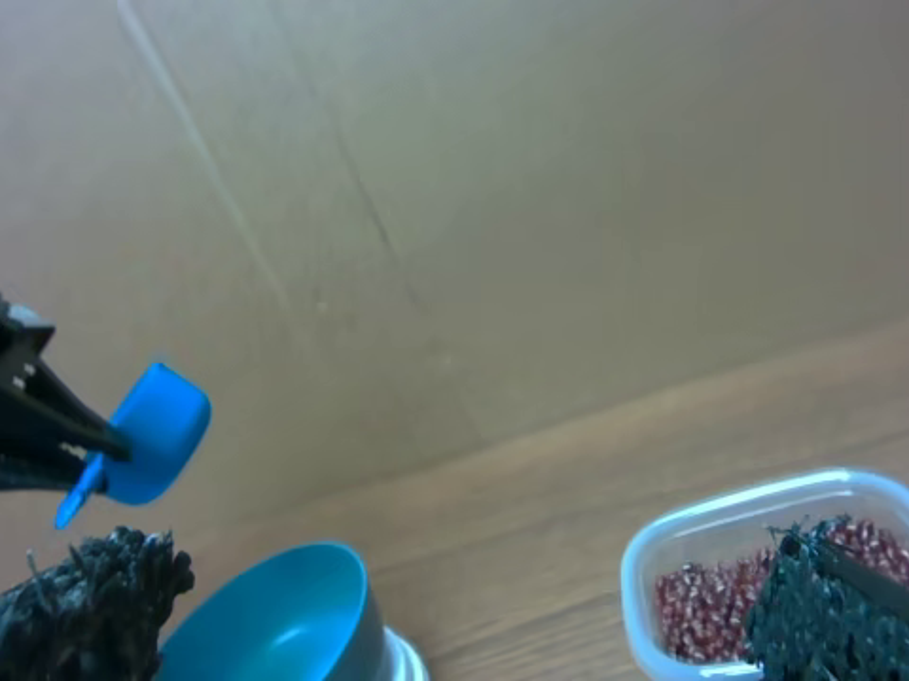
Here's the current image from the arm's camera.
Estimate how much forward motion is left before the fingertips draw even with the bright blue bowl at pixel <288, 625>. Around 25.5 centimeters to go.
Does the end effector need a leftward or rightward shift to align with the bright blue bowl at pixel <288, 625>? That's left.
